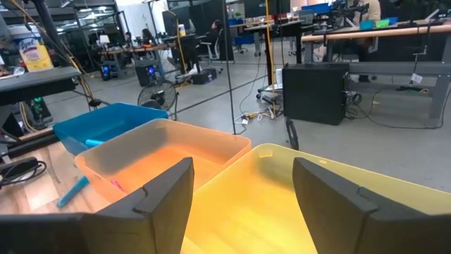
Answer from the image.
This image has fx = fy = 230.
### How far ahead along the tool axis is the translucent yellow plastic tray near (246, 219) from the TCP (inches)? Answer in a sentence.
Looking down the gripper's axis, the fingertips are behind the translucent yellow plastic tray near (246, 219) by 5.6 in.

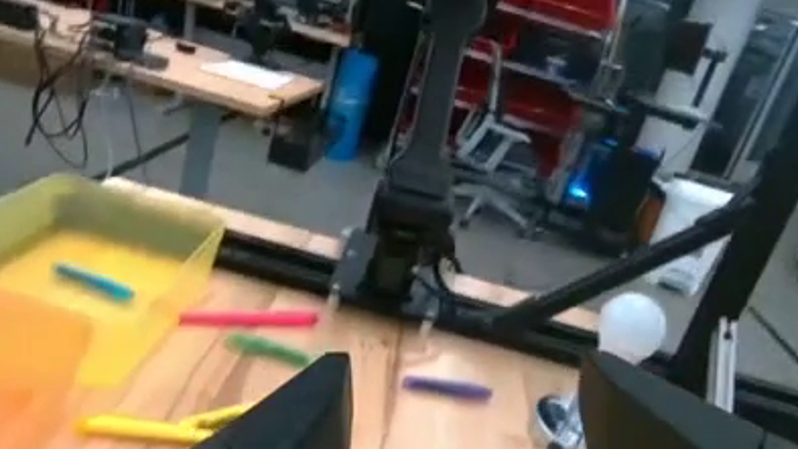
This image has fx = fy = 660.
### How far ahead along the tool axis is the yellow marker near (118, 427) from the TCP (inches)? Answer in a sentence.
Looking down the gripper's axis, the fingertips are behind the yellow marker near (118, 427) by 11.8 in.

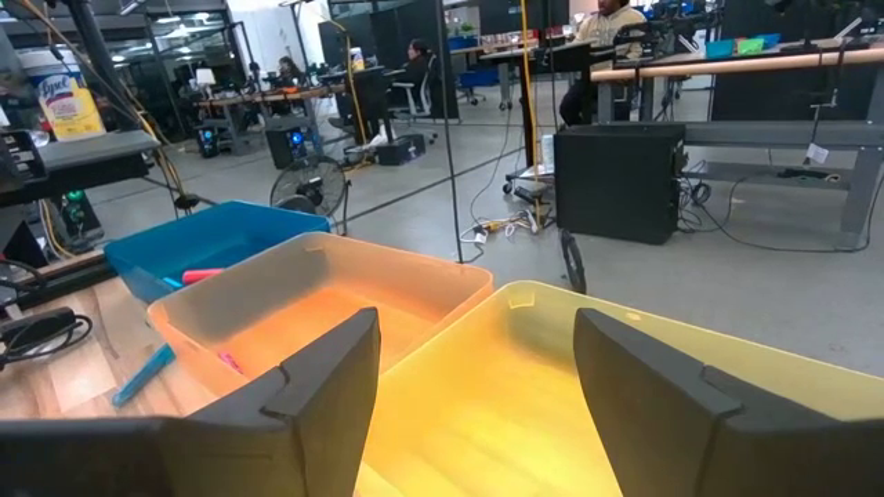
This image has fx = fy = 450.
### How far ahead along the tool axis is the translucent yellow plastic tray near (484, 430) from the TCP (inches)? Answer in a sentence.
Looking down the gripper's axis, the fingertips are behind the translucent yellow plastic tray near (484, 430) by 5.6 in.

